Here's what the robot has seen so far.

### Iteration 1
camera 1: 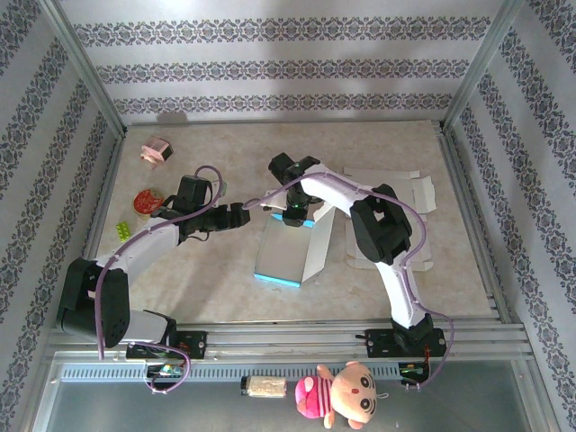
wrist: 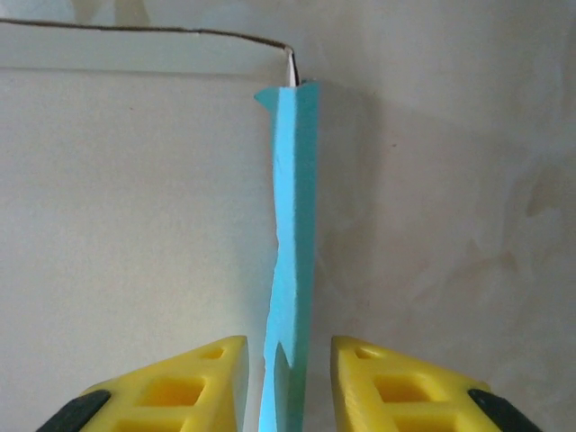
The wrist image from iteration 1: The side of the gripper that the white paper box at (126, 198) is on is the left.
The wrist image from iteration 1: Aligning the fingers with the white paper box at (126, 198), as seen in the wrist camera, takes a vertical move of 37 mm up.

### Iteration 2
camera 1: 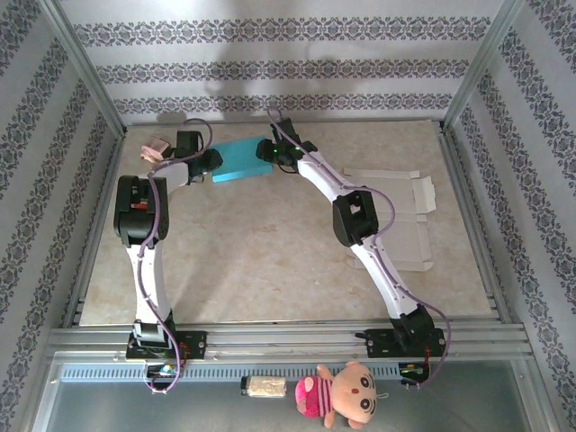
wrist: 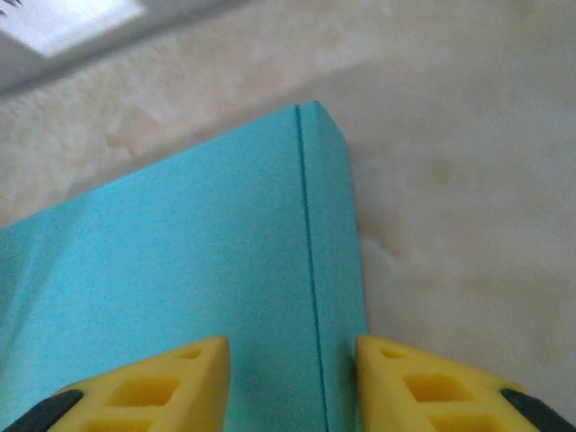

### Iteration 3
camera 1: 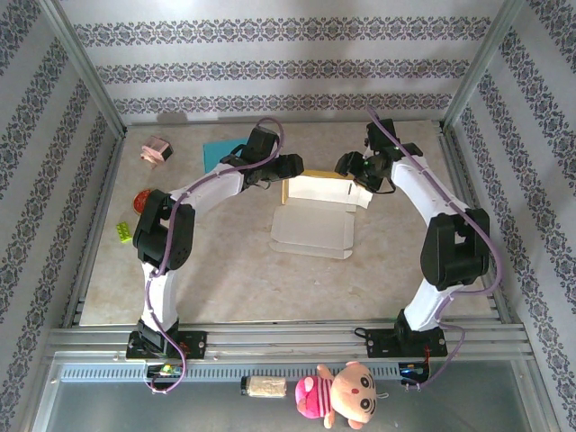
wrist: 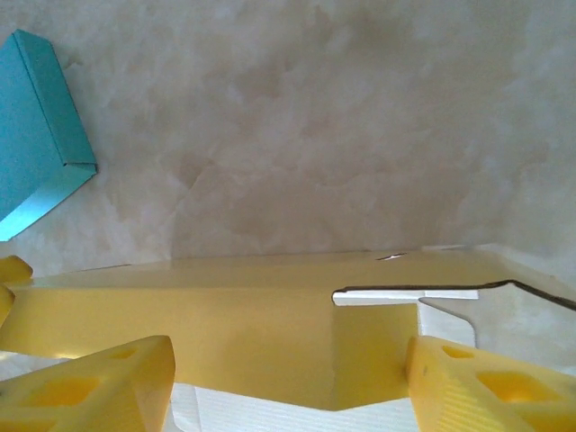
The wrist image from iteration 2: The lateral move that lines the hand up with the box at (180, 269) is 36 mm to the left.
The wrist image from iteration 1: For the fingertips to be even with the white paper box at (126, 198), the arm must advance 19 mm.
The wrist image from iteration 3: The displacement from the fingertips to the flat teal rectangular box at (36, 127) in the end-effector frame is 221 mm to the left, 12 mm up and 245 mm forward.
